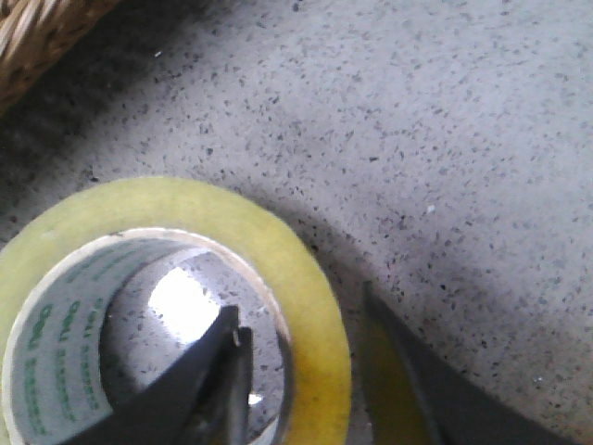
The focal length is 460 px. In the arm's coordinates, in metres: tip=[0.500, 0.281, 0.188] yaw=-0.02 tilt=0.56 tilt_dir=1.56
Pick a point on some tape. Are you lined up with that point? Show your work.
Tape: pixel (65, 264)
Spot straight below the gripper: (305, 334)
Offset right in the picture ≈ -0.066 m
Offset up in the picture ≈ 0.021 m
Picture right, in the arm's axes = (cos(yaw), sin(yaw)) = (cos(-0.02), sin(-0.02)) = (1.000, -0.020)
Picture up, in the arm's axes = (-sin(yaw), cos(yaw)) = (0.020, 1.000)
Move = offset right × picture right + offset up × picture up = -0.066 × (1.000, -0.020) + 0.021 × (0.020, 1.000) = (-0.066, 0.022) m
Target = tip + move = (0.500, 0.281) + (-0.066, 0.022) = (0.434, 0.303) m
Distance to move = √((-0.066)² + 0.022²) = 0.070 m
Lined up (within 0.02 m)? 0.070 ≥ 0.02, so no
